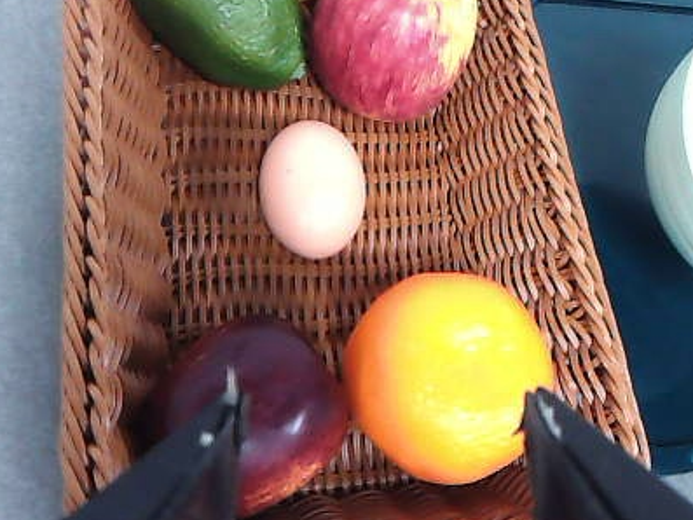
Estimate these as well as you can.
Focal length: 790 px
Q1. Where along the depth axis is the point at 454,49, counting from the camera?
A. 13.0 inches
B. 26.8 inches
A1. A.

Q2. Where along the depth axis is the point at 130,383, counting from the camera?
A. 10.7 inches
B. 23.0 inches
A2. A.

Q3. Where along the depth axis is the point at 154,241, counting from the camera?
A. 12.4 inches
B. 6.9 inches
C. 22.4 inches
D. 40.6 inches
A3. A.

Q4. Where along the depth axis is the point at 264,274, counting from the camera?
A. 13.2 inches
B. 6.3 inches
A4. A.

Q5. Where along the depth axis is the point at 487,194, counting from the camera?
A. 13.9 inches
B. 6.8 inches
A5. A.

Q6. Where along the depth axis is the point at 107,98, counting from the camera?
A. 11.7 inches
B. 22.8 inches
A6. A.

